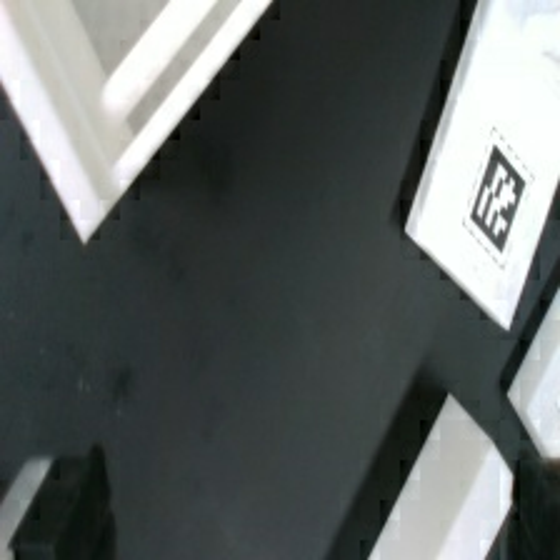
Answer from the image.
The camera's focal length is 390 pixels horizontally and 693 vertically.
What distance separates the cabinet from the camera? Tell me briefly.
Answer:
I can't find the cabinet in this picture.
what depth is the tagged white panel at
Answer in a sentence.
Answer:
In this image, the depth of the tagged white panel is roughly 17.2 centimetres.
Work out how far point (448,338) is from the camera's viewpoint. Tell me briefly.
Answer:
Point (448,338) appears at a camera distance of 19.0 centimetres.
